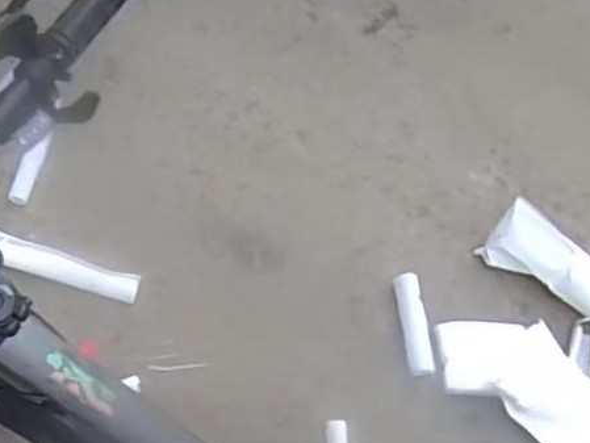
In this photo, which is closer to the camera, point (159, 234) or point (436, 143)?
point (159, 234)

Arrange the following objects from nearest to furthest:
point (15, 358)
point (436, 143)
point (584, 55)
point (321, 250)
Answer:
point (15, 358) < point (321, 250) < point (436, 143) < point (584, 55)

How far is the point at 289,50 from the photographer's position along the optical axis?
1.913 m

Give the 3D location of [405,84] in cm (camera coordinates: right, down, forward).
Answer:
(24.6, -32.1, 194.3)

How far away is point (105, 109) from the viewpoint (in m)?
1.700

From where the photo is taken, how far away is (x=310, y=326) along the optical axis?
158.1 cm

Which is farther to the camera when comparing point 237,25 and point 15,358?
point 237,25

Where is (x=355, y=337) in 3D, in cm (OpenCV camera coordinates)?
(11.3, 23.2, 159.1)

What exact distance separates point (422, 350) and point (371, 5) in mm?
901

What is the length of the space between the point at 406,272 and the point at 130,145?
2.130 feet

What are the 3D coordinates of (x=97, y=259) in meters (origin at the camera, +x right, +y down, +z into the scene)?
(-0.406, 0.078, 1.548)

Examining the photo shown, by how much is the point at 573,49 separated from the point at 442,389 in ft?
3.359

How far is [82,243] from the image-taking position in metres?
1.560

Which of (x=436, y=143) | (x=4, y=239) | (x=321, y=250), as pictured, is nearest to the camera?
(x=4, y=239)

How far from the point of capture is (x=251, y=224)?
169.4 cm

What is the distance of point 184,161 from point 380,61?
0.556m

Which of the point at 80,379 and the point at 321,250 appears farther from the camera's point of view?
the point at 321,250

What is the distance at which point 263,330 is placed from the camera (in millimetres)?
1561

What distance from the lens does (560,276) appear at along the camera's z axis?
5.608 ft

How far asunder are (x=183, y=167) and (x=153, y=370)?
0.478 meters

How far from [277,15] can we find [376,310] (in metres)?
0.794

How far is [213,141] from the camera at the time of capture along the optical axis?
1761 millimetres

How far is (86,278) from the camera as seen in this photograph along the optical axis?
4.980 ft
